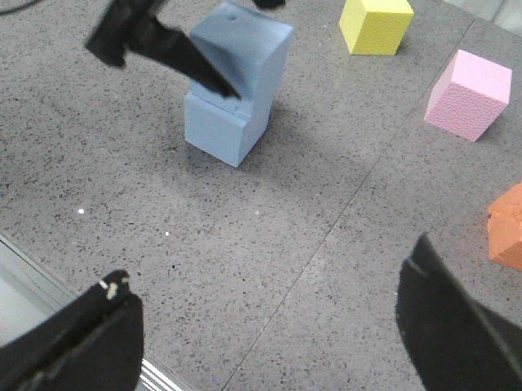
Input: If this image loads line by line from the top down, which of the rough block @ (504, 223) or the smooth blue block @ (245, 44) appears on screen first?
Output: the smooth blue block
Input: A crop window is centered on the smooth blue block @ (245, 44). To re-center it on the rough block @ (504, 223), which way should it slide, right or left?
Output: right
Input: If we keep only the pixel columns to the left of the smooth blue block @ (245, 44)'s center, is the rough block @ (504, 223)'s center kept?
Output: no
